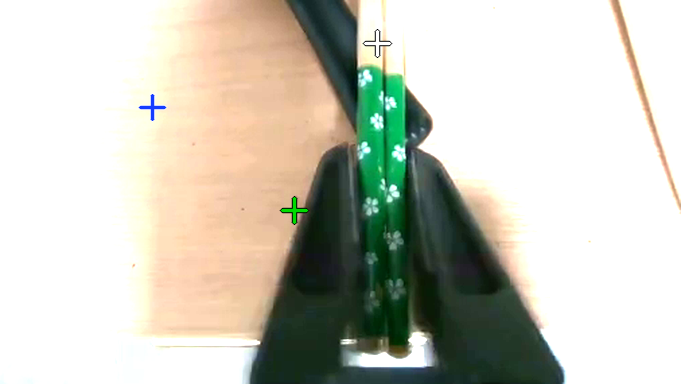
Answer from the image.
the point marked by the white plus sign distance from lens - 135 mm
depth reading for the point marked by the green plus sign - 142 mm
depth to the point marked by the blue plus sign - 153 mm
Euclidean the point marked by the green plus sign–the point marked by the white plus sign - 59 mm
